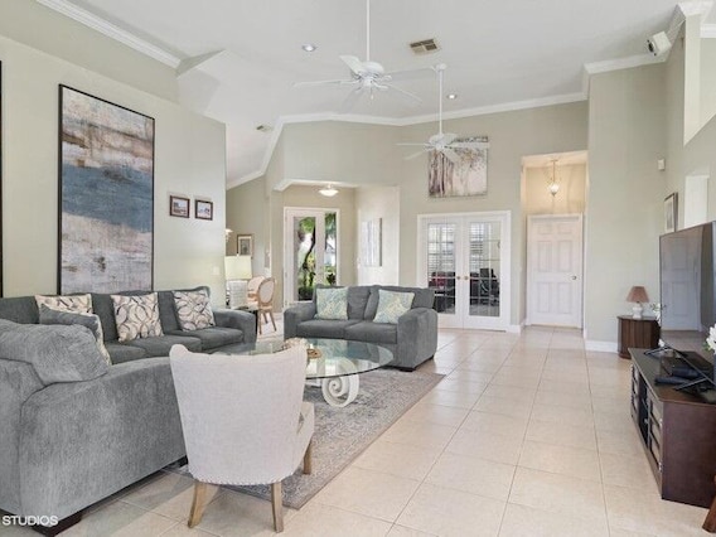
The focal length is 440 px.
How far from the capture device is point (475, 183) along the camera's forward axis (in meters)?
7.86

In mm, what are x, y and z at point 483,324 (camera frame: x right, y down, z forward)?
(2243, 1004, 7967)

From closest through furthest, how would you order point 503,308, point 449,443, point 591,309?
1. point 449,443
2. point 591,309
3. point 503,308

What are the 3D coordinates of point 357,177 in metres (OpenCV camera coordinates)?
(-0.01, -1.68, 8.14)

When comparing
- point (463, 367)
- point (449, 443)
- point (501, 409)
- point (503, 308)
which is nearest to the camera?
point (449, 443)

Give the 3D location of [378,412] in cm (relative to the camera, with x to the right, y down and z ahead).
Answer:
(17, 116, 357)

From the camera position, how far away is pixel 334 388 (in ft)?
12.2

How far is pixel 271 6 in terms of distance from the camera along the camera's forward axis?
14.9 ft

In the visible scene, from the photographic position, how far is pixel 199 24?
485 cm

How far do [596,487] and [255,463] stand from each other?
1885mm

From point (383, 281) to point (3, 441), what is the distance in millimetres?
7632

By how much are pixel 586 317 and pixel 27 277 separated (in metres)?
6.56

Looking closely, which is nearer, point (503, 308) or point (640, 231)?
point (640, 231)

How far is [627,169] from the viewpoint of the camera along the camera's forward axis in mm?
5959

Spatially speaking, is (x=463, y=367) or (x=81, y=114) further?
(x=463, y=367)

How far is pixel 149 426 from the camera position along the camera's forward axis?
2.29 metres

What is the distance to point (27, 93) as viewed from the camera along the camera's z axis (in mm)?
3853

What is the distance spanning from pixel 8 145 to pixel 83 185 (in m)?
0.72

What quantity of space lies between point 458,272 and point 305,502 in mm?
6358

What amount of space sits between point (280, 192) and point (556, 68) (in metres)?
5.64

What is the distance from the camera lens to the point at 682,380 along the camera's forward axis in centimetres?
264

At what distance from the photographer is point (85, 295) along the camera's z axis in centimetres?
394

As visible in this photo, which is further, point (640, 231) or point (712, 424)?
point (640, 231)
